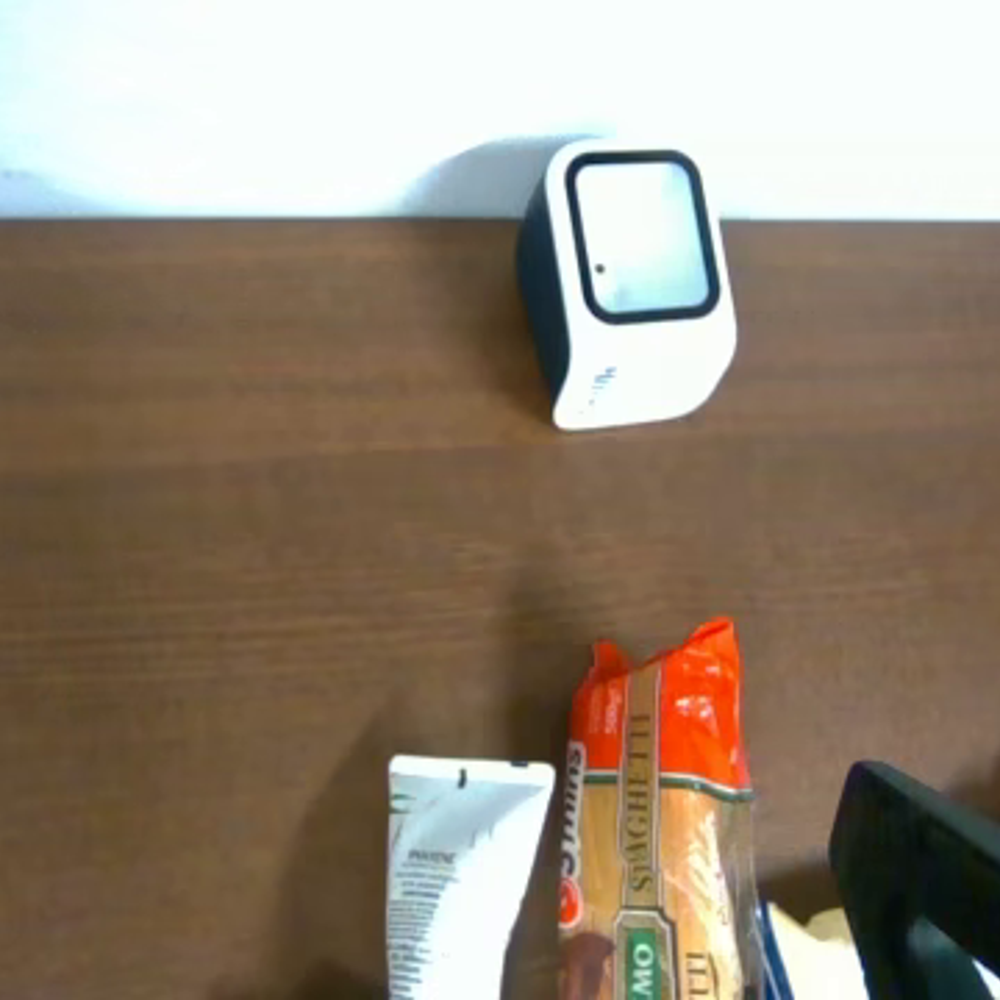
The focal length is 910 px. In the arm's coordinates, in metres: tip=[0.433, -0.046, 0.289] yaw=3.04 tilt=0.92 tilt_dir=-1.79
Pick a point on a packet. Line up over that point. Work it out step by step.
Packet: at (656, 790)
Where the gripper would land: (284, 910)
Gap right in the picture ≈ 0.141 m
Gap up in the picture ≈ 0.044 m
Picture right, in the arm's axes = (cos(yaw), sin(yaw)) = (cos(3.04), sin(3.04)) = (-0.995, 0.101)
Picture up, in the arm's axes = (-sin(yaw), cos(yaw)) = (-0.101, -0.995)
Move = gap right × picture right + gap up × picture up = 0.141 × (-0.995, 0.101) + 0.044 × (-0.101, -0.995) = (-0.145, -0.030) m
New position = tip + move = (0.433, -0.046) + (-0.145, -0.030) = (0.288, -0.076) m
Distance to move = √((-0.145)² + (-0.030)²) = 0.148 m
Lined up before moving (within 0.02 m)? 0.148 ≥ 0.02, so no
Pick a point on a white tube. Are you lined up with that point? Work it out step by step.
White tube: at (465, 804)
Where the gripper would land: (284, 910)
Gap right in the picture ≈ 0.067 m
Gap up in the picture ≈ 0.039 m
Picture right, in the arm's axes = (cos(yaw), sin(yaw)) = (cos(3.04), sin(3.04)) = (-0.995, 0.101)
Picture up, in the arm's axes = (-sin(yaw), cos(yaw)) = (-0.101, -0.995)
Move = gap right × picture right + gap up × picture up = 0.067 × (-0.995, 0.101) + 0.039 × (-0.101, -0.995) = (-0.071, -0.032) m
New position = tip + move = (0.433, -0.046) + (-0.071, -0.032) = (0.362, -0.078) m
Distance to move = √((-0.071)² + (-0.032)²) = 0.078 m
Lined up (within 0.02 m)? 0.078 ≥ 0.02, so no
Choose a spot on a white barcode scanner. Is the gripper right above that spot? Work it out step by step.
White barcode scanner: at (620, 234)
Where the gripper would land: (284, 910)
Gap right in the picture ≈ 0.145 m
Gap up in the picture ≈ 0.307 m
Picture right, in the arm's axes = (cos(yaw), sin(yaw)) = (cos(3.04), sin(3.04)) = (-0.995, 0.101)
Picture up, in the arm's axes = (-sin(yaw), cos(yaw)) = (-0.101, -0.995)
Move = gap right × picture right + gap up × picture up = 0.145 × (-0.995, 0.101) + 0.307 × (-0.101, -0.995) = (-0.175, -0.291) m
New position = tip + move = (0.433, -0.046) + (-0.175, -0.291) = (0.258, -0.337) m
Distance to move = √((-0.175)² + (-0.291)²) = 0.340 m
Lined up (within 0.02 m)? 0.340 ≥ 0.02, so no
